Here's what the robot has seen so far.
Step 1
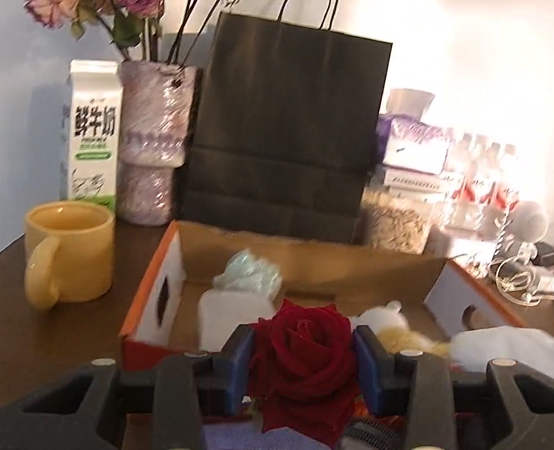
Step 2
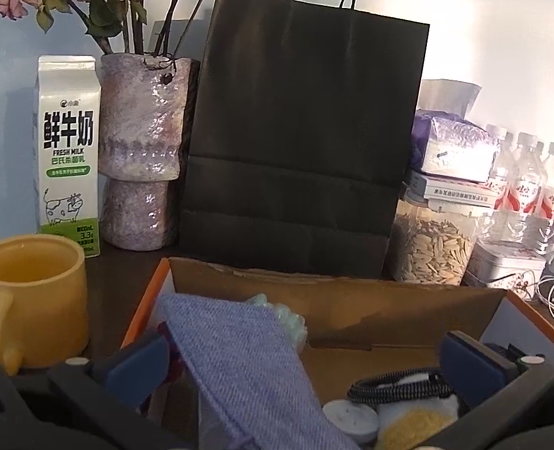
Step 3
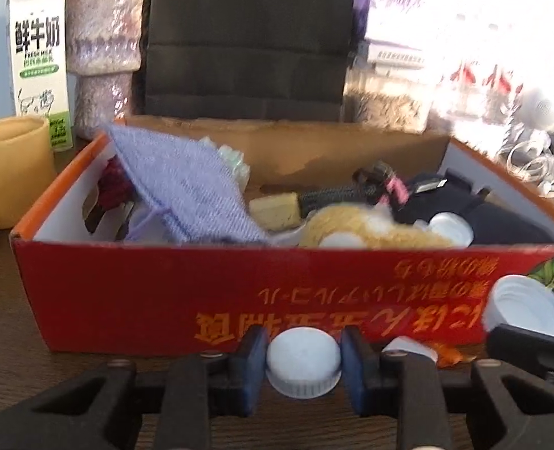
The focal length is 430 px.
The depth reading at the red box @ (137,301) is 19 centimeters.
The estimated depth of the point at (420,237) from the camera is 24 centimeters.
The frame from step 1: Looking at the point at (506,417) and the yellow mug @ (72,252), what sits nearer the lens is the point at (506,417).
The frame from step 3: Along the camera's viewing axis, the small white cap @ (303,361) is 12 centimeters out.
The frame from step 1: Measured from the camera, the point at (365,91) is 57 centimeters away.
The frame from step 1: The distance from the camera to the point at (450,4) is 64 centimeters.
